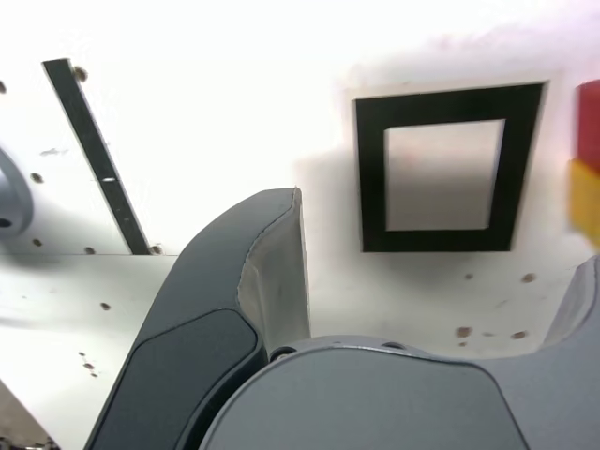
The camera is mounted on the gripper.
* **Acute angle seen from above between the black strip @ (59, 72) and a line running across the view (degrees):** 81 deg
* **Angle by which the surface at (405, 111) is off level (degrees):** 0 deg
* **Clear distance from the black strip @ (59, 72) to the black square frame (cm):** 17 cm
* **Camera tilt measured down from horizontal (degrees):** 56 deg
